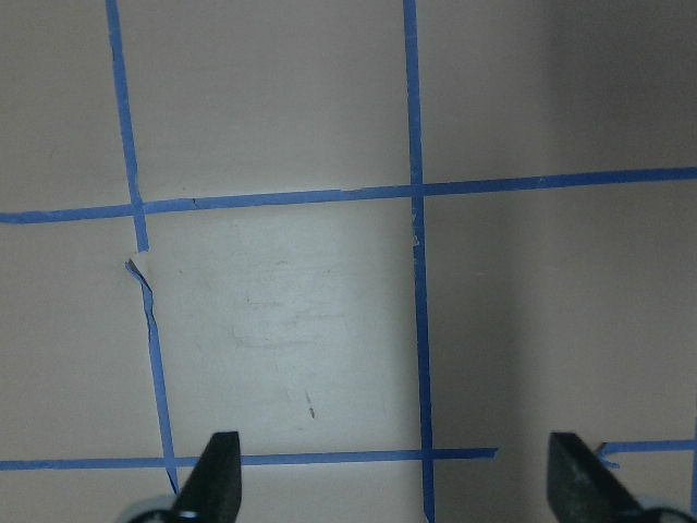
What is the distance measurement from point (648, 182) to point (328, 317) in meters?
0.29

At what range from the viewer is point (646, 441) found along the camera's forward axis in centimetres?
45.0

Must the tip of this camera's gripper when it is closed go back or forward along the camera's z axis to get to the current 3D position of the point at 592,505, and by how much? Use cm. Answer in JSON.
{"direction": "back", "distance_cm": 4.3}

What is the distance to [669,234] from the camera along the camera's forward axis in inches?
16.52

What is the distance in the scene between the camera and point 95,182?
1.435 feet

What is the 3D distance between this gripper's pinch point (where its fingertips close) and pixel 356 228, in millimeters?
286

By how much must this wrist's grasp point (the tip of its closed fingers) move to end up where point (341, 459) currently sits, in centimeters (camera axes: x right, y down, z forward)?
(-2.2, 12.4, 30.8)

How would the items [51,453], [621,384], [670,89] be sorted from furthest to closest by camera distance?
[51,453]
[621,384]
[670,89]

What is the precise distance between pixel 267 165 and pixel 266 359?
0.565ft

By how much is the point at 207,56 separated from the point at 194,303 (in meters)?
0.21

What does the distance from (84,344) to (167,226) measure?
0.14 metres

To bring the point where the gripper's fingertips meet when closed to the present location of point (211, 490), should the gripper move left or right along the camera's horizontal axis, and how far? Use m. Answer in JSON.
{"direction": "left", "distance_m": 0.045}

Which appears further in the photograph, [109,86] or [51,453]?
[51,453]

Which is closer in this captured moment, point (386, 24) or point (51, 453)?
point (386, 24)

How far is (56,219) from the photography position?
44.5cm

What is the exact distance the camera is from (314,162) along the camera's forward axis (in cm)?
42.4

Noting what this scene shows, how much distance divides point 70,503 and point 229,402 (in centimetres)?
19.6

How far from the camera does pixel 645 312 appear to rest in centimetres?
43.1

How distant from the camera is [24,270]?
1.490ft

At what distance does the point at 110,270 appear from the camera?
0.45 m

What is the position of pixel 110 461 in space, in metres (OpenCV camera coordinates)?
(-0.230, 0.189, 0.481)

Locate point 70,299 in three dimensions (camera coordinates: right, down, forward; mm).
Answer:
(-254, 32, 456)

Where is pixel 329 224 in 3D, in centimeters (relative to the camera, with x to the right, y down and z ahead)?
(-1.9, -3.3, 43.3)

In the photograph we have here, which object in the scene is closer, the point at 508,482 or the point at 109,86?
the point at 109,86

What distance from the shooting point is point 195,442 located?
47.4cm

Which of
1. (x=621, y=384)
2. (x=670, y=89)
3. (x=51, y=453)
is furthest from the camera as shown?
(x=51, y=453)

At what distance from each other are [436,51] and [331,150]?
0.376 feet
